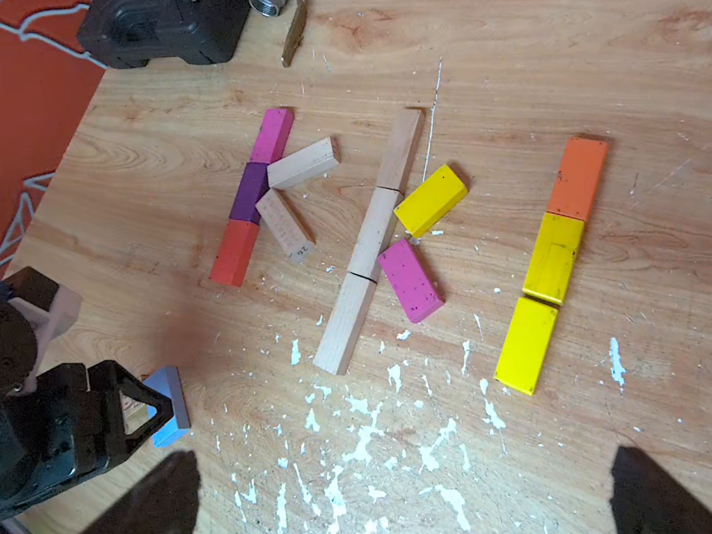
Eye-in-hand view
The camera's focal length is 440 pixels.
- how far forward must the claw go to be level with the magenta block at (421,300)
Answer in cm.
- 22.0 centimetres
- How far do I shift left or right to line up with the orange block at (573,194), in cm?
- right 12.3 centimetres
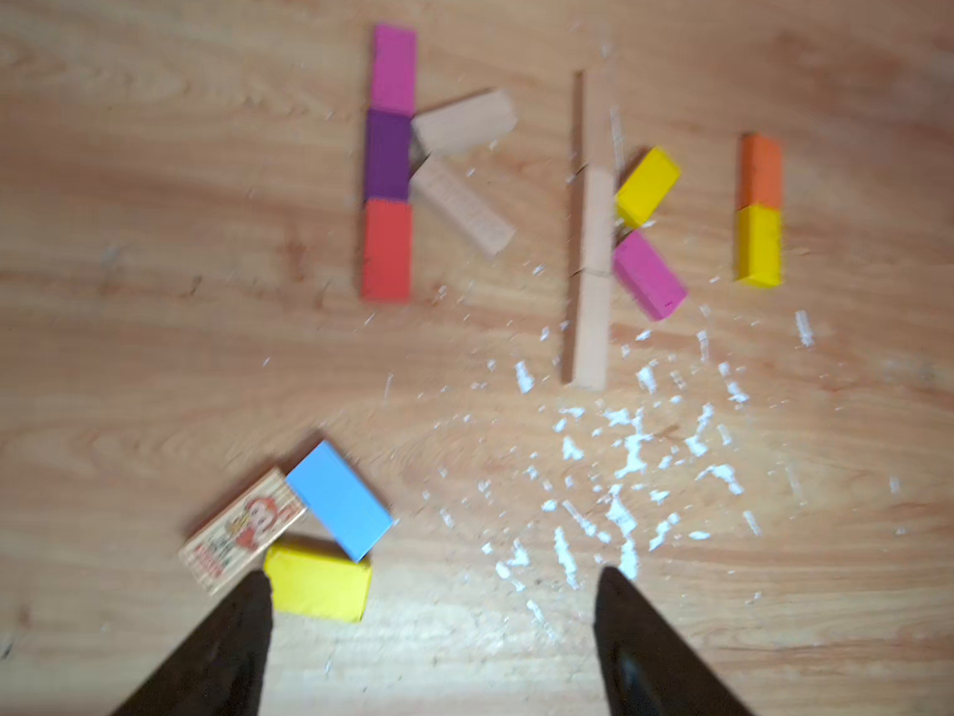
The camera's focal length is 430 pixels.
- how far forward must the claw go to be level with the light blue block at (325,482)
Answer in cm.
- 11.9 centimetres
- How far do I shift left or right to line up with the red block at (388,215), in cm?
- left 2.7 centimetres
